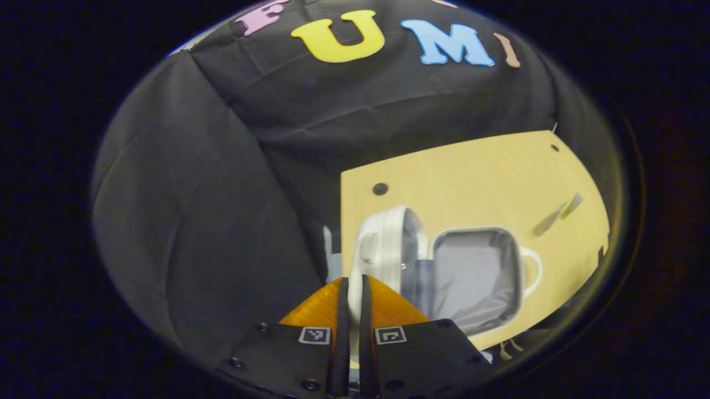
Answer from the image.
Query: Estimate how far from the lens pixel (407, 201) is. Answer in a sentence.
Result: The depth is 54 cm.
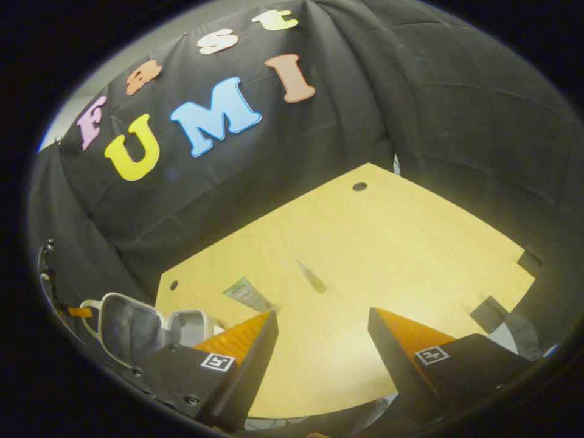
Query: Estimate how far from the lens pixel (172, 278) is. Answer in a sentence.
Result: The depth is 71 cm.
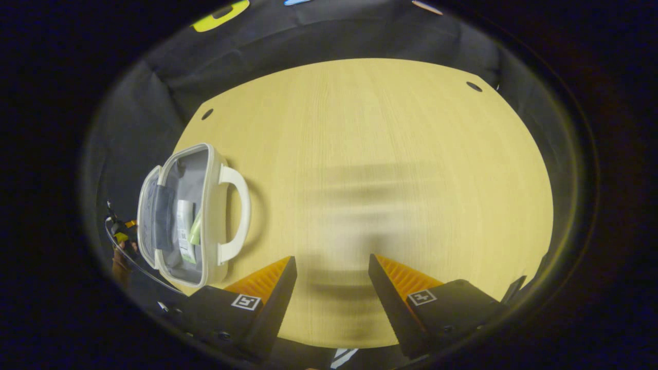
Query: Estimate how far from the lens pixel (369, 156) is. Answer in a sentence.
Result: The depth is 23 cm.
